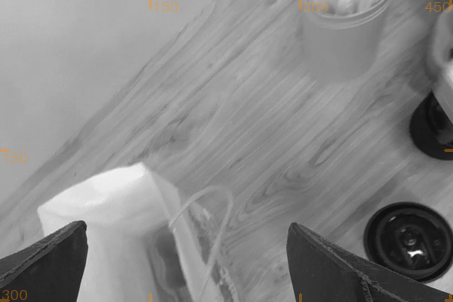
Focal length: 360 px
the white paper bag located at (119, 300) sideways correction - left by 7.7 cm
